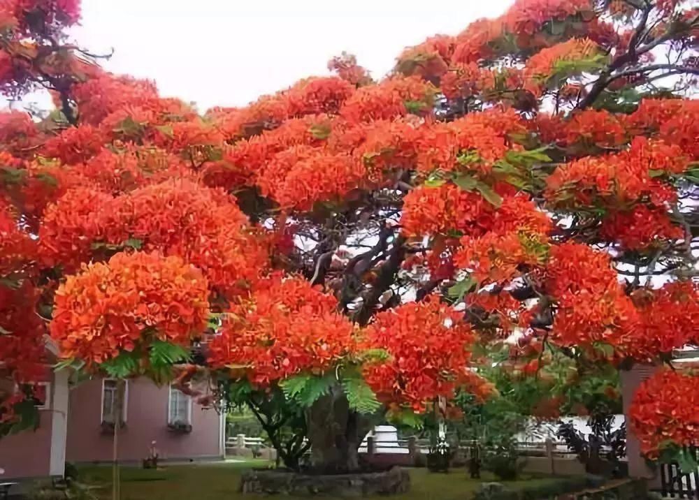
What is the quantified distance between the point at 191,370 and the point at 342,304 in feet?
10.4

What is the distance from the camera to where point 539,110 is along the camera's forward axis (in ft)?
24.1

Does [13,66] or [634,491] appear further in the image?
[634,491]

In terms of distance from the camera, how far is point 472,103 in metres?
7.71

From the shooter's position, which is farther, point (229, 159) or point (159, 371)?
point (229, 159)

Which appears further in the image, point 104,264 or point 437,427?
point 437,427

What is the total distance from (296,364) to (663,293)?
117 inches

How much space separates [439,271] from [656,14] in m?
3.25

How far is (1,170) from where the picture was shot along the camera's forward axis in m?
5.70

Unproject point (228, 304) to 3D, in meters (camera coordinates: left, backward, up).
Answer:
(0.78, -5.01, -0.35)

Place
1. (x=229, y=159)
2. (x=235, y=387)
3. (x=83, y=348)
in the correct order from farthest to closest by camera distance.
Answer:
(x=229, y=159)
(x=235, y=387)
(x=83, y=348)

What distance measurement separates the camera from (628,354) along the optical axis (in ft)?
17.5

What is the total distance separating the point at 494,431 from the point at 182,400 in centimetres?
740

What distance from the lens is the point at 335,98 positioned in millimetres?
8000

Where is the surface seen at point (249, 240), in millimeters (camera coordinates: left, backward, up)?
(752, -5820, 71)

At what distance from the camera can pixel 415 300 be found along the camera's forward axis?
273 inches

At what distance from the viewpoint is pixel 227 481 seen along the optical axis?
508 inches

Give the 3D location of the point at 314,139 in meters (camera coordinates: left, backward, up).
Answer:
(0.32, -6.95, 0.99)

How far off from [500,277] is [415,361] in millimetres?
855

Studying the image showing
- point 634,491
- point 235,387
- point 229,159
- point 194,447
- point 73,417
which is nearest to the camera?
point 235,387

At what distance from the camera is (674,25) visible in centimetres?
694

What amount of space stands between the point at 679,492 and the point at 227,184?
20.9ft

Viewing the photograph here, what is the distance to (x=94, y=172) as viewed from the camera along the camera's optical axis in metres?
5.79
